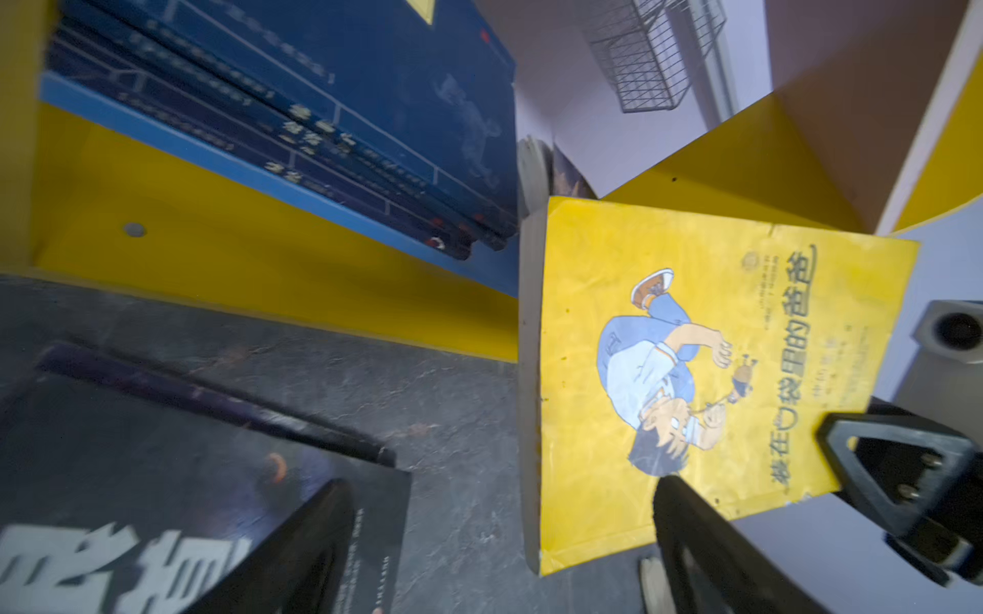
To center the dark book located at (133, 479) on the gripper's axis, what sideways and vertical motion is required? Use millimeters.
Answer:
left by 168, down by 53
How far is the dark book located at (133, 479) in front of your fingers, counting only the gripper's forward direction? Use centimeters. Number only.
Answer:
5.0
